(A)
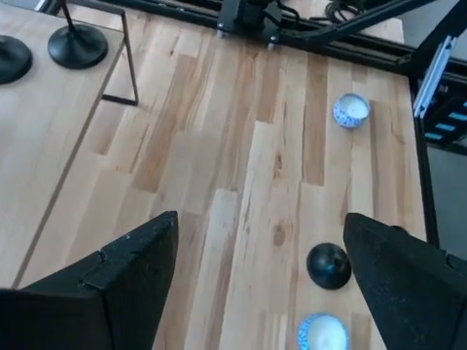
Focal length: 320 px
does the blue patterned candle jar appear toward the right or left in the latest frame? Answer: right
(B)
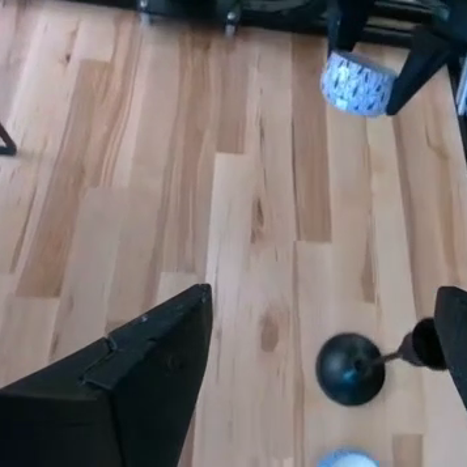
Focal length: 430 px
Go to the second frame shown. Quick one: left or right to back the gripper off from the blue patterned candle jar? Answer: left
